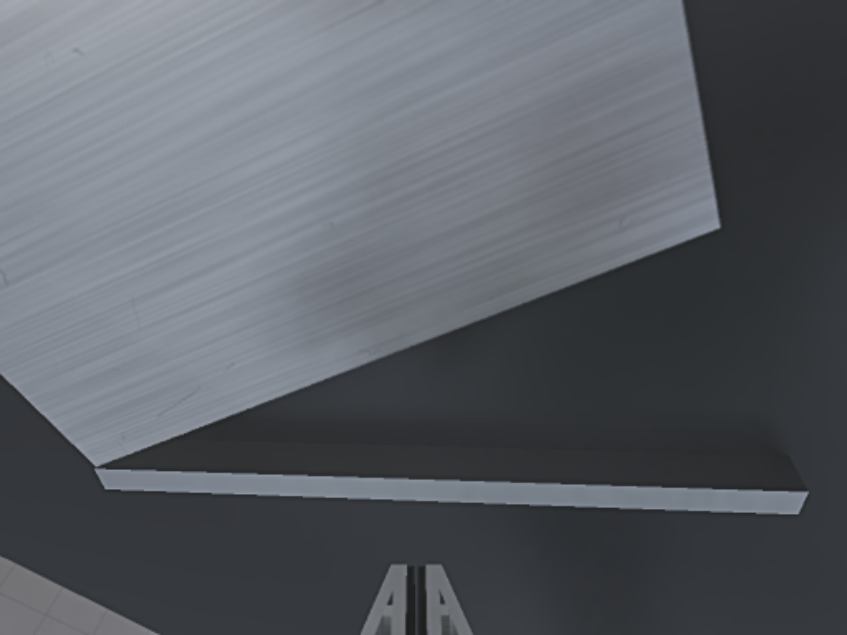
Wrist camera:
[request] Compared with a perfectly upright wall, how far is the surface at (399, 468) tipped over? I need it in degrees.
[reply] 0
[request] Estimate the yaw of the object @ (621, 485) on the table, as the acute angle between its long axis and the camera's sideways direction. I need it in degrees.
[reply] 3
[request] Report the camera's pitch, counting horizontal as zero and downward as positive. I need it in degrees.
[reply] 55
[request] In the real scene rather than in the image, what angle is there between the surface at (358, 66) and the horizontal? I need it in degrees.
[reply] 9
